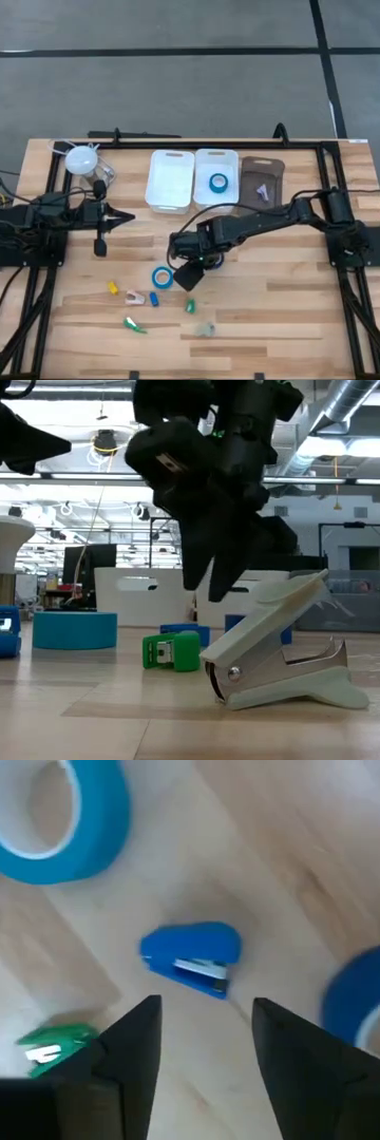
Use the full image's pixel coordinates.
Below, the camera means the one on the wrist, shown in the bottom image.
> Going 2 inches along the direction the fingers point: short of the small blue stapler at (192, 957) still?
no
